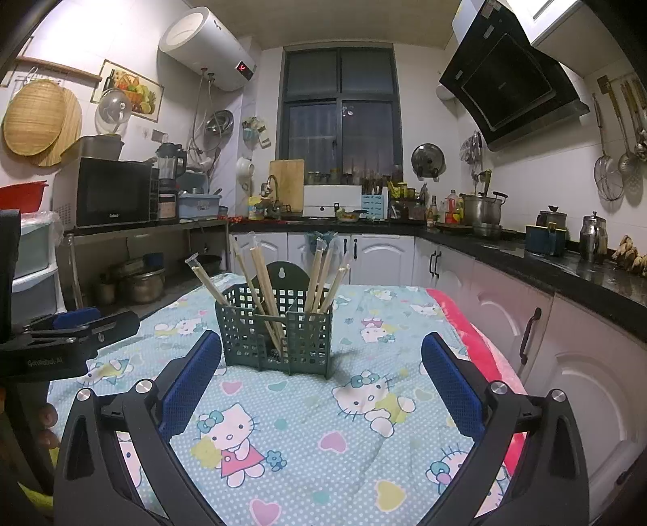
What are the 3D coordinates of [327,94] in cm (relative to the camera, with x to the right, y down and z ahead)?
(6.2, -166.2, 200.6)

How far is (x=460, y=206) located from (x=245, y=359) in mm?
1745

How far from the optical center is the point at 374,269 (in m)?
1.568

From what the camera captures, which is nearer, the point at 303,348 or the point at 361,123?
the point at 303,348

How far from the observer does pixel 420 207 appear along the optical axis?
1.847m

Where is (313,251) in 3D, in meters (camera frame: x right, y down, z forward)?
(-0.048, -0.090, 1.526)

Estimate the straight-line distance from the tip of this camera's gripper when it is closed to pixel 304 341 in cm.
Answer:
23.1

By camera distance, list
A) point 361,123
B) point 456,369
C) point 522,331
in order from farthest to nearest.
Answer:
point 361,123 → point 522,331 → point 456,369

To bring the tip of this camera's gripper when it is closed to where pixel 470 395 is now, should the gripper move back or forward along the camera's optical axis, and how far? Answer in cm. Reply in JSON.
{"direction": "back", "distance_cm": 6.4}

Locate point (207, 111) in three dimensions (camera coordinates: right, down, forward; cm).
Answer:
(-95.5, -129.5, 163.2)

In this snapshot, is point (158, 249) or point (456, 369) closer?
point (456, 369)

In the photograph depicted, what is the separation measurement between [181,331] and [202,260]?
1.193 meters

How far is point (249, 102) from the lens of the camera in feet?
6.044

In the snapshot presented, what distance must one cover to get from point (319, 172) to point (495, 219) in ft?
5.068

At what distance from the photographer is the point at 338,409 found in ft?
0.916

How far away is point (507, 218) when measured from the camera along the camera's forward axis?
1179 mm

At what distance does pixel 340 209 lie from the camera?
192.8 cm

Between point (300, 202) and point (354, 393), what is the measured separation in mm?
1930

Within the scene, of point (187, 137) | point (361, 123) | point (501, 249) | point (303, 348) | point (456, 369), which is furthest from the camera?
point (361, 123)

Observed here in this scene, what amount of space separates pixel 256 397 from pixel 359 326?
287 mm

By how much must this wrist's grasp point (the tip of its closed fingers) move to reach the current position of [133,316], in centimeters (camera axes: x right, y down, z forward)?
(-13.6, 0.0, 0.8)

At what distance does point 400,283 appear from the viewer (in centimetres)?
155.3

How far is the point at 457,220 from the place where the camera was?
1.528 metres

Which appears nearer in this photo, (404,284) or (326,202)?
(404,284)

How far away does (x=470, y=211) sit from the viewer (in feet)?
3.589

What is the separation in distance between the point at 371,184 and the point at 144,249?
1804 millimetres

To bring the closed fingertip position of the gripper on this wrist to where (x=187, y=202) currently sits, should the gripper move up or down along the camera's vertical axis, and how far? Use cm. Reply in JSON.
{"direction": "up", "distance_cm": 40.2}
